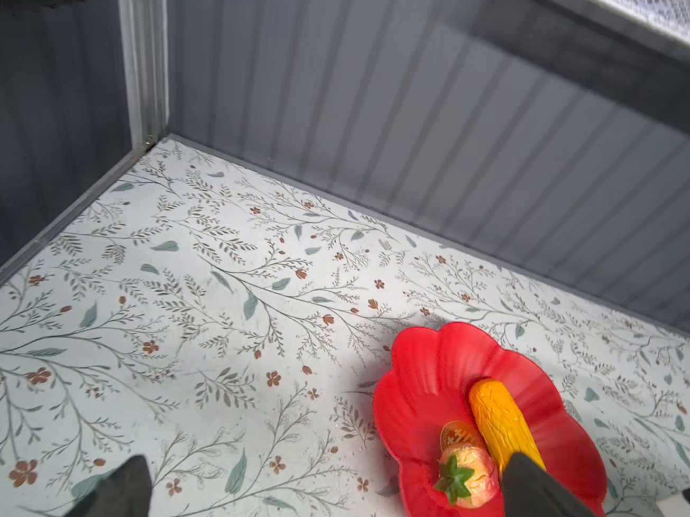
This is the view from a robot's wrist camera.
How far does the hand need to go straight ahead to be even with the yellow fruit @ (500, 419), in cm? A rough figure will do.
21
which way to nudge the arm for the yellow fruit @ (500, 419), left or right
right
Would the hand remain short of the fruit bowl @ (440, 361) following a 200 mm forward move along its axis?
Yes.
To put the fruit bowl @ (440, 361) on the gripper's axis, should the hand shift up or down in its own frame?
down
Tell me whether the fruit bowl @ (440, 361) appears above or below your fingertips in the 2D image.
Above.
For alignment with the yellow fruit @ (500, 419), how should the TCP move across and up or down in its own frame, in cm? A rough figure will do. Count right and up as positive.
(19, -22)
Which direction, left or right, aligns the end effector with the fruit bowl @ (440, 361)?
right
